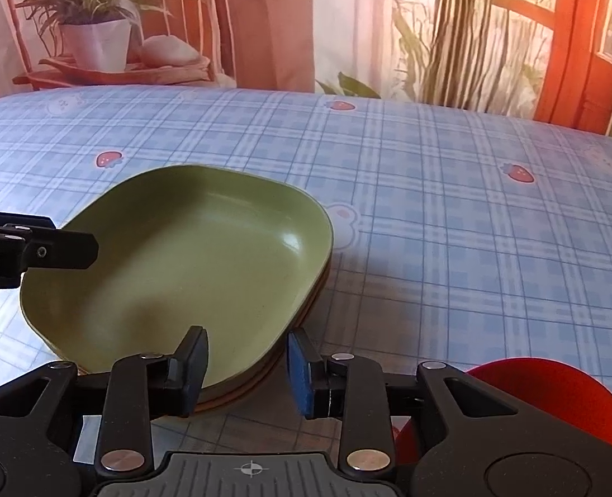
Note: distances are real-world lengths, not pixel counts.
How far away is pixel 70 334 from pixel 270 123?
0.893 ft

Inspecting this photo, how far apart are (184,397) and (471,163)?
317 millimetres

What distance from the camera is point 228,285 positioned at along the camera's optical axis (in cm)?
19.7

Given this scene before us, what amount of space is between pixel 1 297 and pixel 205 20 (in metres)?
0.427

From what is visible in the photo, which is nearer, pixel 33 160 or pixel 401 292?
pixel 401 292

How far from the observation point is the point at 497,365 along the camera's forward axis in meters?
0.147

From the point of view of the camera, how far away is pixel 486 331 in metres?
0.223

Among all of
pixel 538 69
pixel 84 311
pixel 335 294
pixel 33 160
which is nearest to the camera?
pixel 84 311

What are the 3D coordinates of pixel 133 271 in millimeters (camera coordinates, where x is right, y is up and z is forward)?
(-88, -12, 201)

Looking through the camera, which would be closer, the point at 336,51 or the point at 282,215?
the point at 282,215

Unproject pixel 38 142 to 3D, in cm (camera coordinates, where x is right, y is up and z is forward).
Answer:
(-28.2, 11.4, 36.8)

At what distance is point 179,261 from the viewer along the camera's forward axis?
0.676ft

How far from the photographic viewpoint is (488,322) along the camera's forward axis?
226mm

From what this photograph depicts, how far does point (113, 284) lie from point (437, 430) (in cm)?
17.4

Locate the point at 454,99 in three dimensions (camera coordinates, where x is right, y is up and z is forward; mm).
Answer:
(191, 184, 482)

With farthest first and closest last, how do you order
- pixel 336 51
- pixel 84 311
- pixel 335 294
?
pixel 336 51 → pixel 335 294 → pixel 84 311

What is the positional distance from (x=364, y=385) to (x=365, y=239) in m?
0.194

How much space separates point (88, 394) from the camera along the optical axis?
0.078 m

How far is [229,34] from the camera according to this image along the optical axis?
0.493m

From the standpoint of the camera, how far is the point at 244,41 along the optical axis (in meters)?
0.497

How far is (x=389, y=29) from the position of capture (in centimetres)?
44.0

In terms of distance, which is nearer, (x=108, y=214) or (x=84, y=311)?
(x=84, y=311)

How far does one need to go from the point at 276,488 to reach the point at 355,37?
50.3 centimetres
